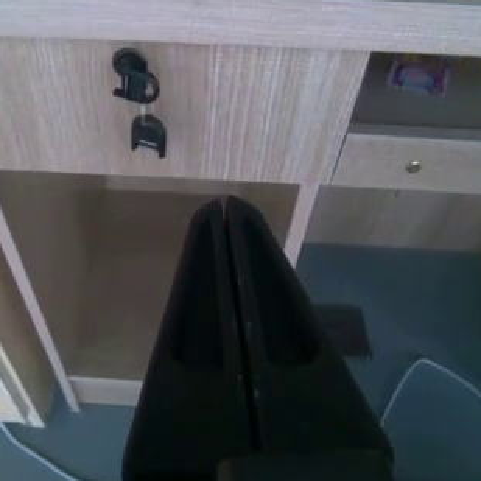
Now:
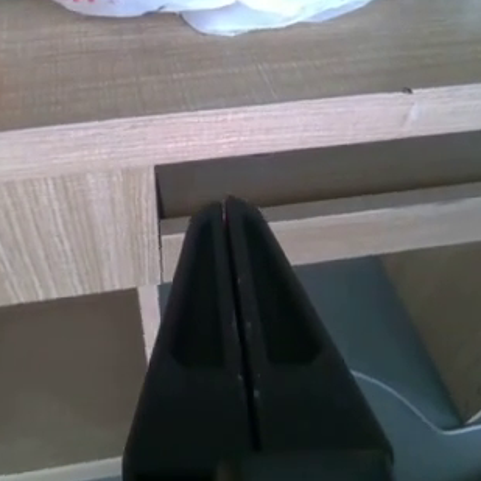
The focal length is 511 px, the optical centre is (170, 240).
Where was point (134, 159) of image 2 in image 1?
[364, 42]
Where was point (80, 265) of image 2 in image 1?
[269, 149]
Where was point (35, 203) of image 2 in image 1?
[259, 77]
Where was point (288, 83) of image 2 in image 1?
out of view
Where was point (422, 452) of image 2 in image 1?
out of view
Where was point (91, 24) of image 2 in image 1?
out of view
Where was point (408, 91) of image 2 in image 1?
out of view
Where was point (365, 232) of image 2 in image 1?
out of view
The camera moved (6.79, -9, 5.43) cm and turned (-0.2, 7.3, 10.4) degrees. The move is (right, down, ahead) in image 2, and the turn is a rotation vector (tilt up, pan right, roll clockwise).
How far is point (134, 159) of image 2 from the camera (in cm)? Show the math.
In image 1: (364, 42)
Lens distortion: small
Without the rotation = (364, 42) rotated by (0.2, -7.3, -10.4) degrees = (256, 22)
Shift in y = 22 - 159 = -137 px
Pixels from centre = 22 - 240 = -218 px
Depth = (focal length * move down - pixels from centre * move ahead) / shift = (511 * (-9) - (-218) * 5.43) / (-137) = (-4599 - (-1183.74)) / (-137) = -3415.26 / (-137) = 24.9 cm
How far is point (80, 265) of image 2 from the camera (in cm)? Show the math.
In image 1: (269, 149)
Lens distortion: small
Without the rotation = (269, 149) rotated by (0.2, -7.3, -10.4) degrees = (185, 138)
Shift in y = 138 - 265 = -127 px
Pixels from centre = 138 - 240 = -102 px
Depth = (focal length * move down - pixels from centre * move ahead) / shift = (511 * (-9) - (-102) * 5.43) / (-127) = (-4599 - (-553.86)) / (-127) = -4045.14 / (-127) = 31.9 cm
